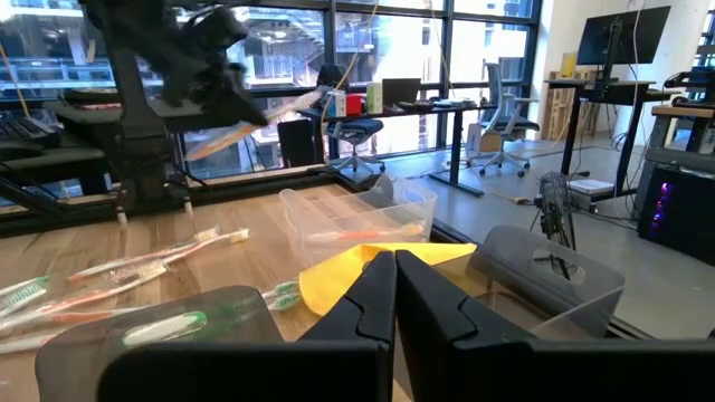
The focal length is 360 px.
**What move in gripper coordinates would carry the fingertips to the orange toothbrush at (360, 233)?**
1.7 centimeters left, 17.3 centimeters down and 38.1 centimeters forward.

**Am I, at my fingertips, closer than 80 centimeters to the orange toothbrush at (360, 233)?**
Yes.

